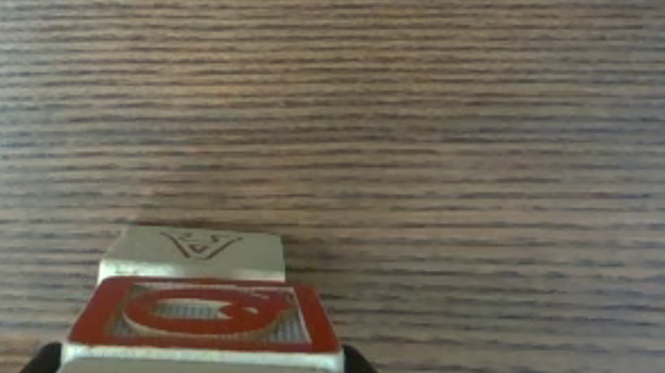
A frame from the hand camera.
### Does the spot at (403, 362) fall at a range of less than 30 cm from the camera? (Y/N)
Y

